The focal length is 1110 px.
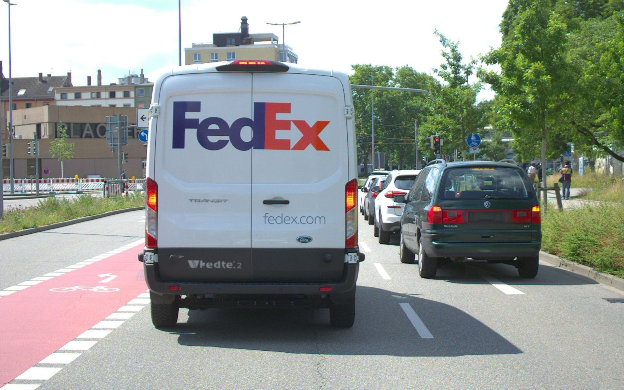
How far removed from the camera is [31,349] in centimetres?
963

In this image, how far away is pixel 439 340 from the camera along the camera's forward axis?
10421mm

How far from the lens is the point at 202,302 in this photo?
1070cm

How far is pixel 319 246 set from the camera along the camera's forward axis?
32.3 ft

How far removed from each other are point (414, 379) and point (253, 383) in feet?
3.97

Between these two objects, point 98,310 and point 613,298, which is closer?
point 98,310

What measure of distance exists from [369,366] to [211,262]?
1.75 meters

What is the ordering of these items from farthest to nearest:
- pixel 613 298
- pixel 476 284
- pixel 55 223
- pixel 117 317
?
pixel 55 223 > pixel 476 284 > pixel 613 298 > pixel 117 317

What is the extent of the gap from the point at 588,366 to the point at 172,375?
10.9 feet

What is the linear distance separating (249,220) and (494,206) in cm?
662

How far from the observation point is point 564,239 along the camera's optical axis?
1990 cm

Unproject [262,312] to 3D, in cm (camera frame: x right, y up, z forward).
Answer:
(-46, -119, 1094)

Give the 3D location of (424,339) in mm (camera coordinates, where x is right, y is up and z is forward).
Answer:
(1075, -1378, 10414)

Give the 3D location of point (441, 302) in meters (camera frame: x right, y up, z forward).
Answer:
(1.59, -1.34, 13.46)

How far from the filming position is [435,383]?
8.16m

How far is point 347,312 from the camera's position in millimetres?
10621

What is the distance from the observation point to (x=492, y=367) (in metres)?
8.97

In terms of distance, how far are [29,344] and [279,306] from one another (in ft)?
7.92

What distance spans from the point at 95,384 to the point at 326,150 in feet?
10.1

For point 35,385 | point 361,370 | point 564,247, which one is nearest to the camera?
point 35,385

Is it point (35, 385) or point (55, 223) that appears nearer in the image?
point (35, 385)

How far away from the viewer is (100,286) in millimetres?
15187

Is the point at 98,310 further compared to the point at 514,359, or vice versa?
the point at 98,310
